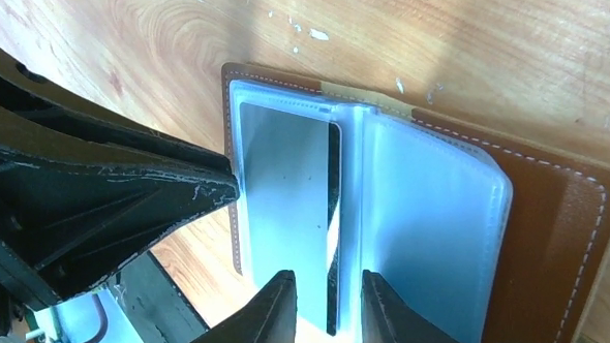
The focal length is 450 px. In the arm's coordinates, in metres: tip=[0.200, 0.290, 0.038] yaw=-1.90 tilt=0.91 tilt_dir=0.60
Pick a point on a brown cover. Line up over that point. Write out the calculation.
Brown cover: pixel (571, 189)
Where the gripper would land: (341, 266)
Offset right in the image ≈ 0.066 m
Offset up in the image ≈ 0.041 m
Image right, in the arm's axes = (cos(yaw), sin(yaw)) = (cos(-1.90), sin(-1.90)) = (-0.323, -0.946)
Image up, in the arm's axes = (-sin(yaw), cos(yaw)) = (0.946, -0.323)
Move = offset right × image right + offset up × image up = 0.066 × (-0.323, -0.946) + 0.041 × (0.946, -0.323) = (0.017, -0.076) m
Target = tip + move = (0.200, 0.290) + (0.017, -0.076) = (0.217, 0.214) m
Length of the move = √(0.017² + (-0.076)²) = 0.078 m
Lined up to begin with (within 0.02 m)? 0.078 ≥ 0.02, so no
